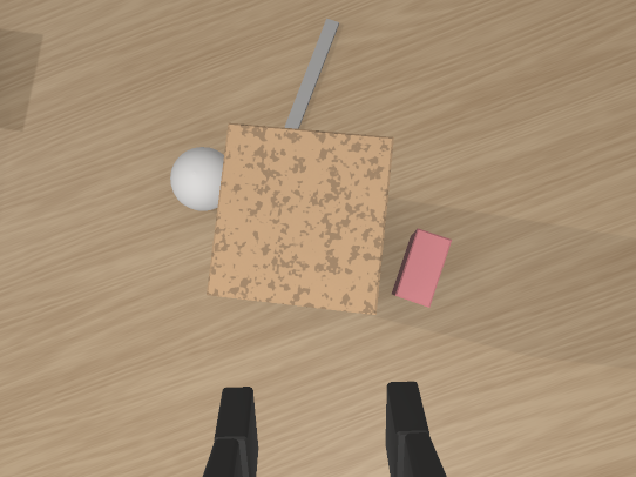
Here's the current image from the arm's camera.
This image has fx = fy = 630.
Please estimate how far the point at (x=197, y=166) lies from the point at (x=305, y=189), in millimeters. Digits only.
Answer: 150
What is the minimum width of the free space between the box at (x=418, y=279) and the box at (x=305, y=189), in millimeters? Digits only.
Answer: 11
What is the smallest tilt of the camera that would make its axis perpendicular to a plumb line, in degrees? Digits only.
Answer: 84
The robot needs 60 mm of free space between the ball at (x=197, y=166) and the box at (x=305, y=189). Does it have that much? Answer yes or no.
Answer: No
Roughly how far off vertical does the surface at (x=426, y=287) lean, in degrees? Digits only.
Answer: 90
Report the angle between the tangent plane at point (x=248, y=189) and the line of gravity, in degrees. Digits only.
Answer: 90
